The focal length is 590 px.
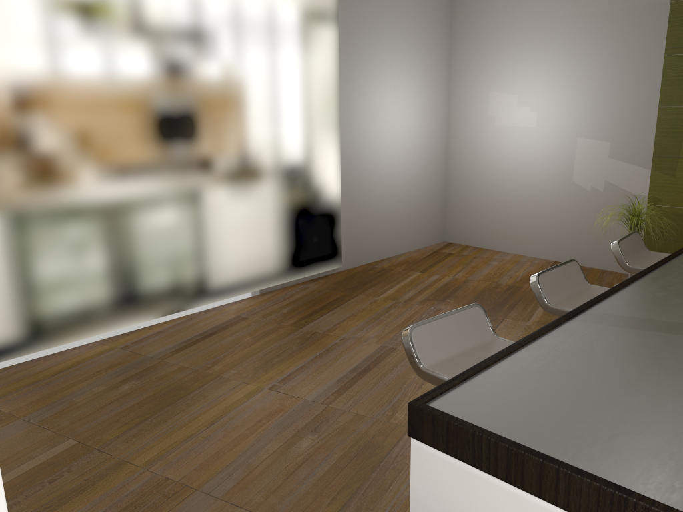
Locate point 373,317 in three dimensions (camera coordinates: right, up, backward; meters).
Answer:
(0.24, -0.46, -4.45)

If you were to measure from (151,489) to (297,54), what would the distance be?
11.8 ft

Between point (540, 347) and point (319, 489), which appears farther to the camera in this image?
point (319, 489)

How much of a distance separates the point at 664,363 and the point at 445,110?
5.80 metres

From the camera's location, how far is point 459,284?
5.22m

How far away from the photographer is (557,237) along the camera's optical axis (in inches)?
232

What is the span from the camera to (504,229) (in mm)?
6283

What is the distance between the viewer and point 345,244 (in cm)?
567

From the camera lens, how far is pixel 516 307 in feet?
15.1

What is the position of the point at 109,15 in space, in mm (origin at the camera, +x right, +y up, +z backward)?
(-1469, 1524, -3749)

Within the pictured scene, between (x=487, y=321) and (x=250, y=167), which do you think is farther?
(x=250, y=167)

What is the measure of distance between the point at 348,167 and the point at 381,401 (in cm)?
285

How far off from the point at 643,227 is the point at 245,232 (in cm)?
299

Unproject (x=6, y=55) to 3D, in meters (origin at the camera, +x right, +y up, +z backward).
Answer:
(-1.91, 1.14, -3.38)

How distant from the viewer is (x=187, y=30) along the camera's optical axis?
4138 mm

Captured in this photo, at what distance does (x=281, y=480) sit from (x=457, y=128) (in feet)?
15.8

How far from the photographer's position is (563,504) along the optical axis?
2.28 ft

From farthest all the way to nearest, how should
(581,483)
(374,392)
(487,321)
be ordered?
(374,392)
(487,321)
(581,483)

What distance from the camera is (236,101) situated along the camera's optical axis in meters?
4.52

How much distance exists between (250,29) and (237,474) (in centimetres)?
331

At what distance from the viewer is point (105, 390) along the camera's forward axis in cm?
335

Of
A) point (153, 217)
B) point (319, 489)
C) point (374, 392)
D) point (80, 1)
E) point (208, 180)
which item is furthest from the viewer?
point (208, 180)

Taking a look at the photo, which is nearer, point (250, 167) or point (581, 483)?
point (581, 483)
